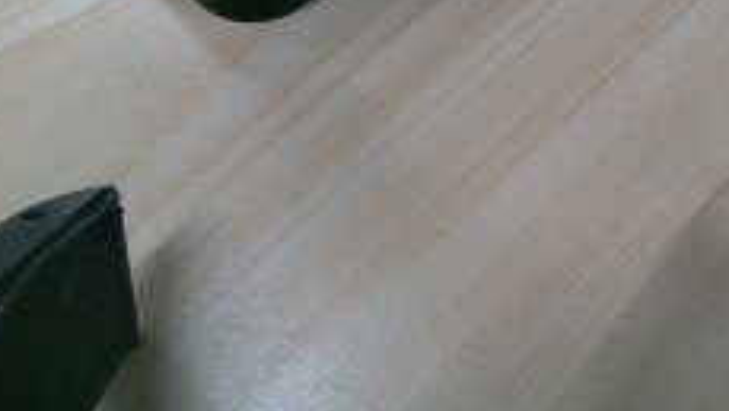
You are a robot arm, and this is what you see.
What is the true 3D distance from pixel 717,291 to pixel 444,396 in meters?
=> approx. 0.042 metres
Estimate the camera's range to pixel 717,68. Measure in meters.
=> approx. 0.112 metres
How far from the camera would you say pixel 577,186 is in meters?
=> approx. 0.105 metres
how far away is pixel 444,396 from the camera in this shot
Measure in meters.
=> approx. 0.094 metres
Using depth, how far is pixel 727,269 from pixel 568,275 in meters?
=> approx. 0.024 metres
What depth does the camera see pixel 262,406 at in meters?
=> approx. 0.095 metres
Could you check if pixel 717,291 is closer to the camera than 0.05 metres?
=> no
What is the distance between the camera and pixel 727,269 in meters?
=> approx. 0.099 metres
